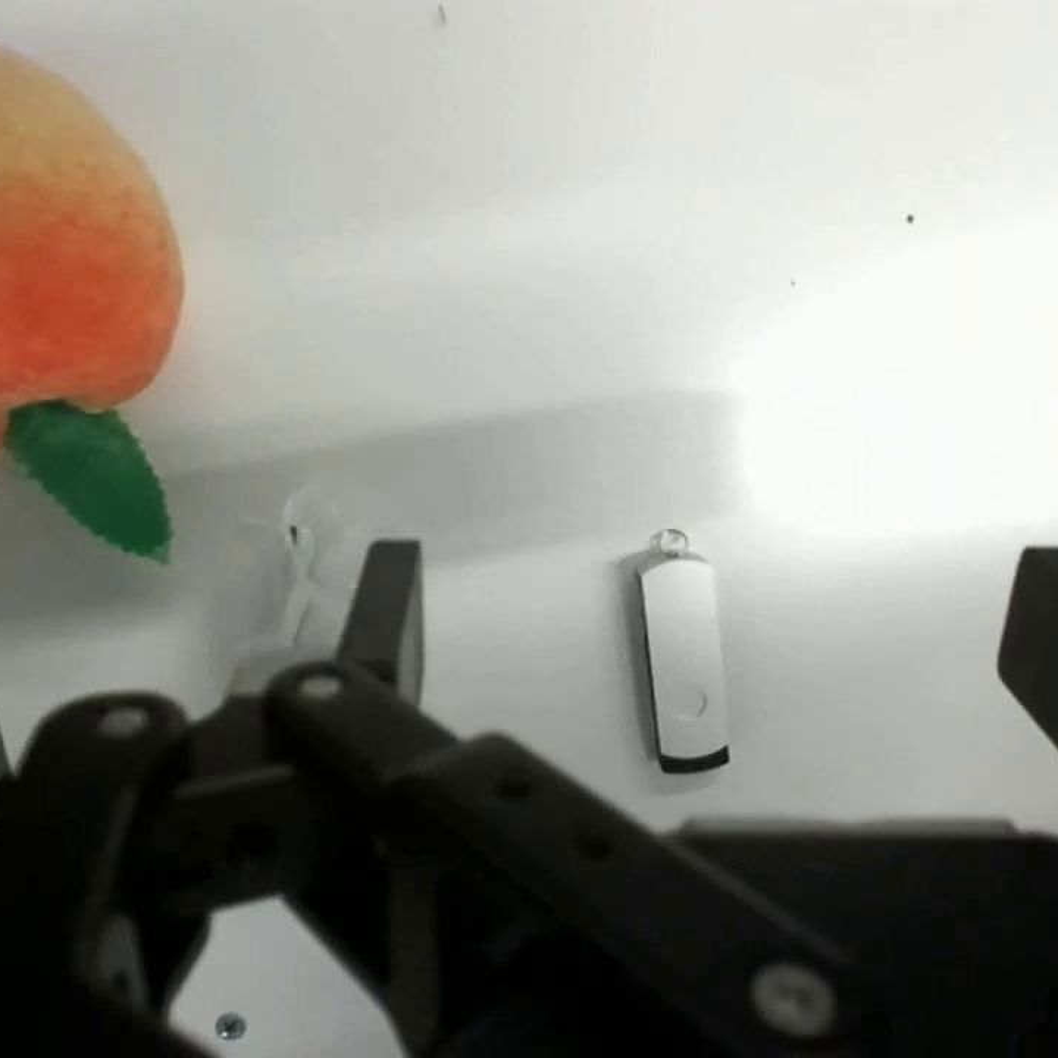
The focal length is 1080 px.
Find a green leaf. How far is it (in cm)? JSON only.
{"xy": [90, 476], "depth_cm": 22.3}
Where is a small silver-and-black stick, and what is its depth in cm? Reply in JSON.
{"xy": [686, 670], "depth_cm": 26.6}
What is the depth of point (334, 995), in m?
0.283
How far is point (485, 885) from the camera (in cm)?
8.5
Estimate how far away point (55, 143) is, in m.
0.188
